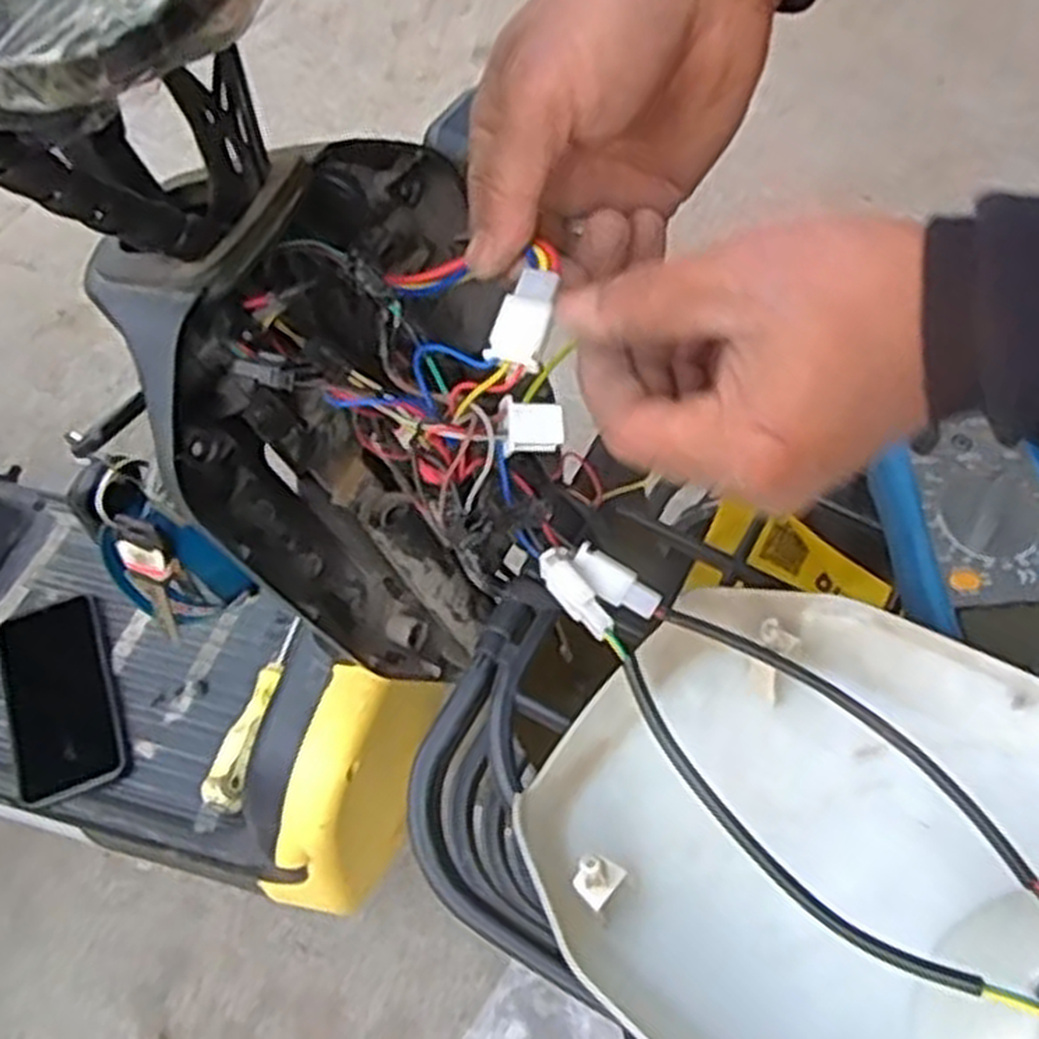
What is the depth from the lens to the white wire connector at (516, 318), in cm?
33.1
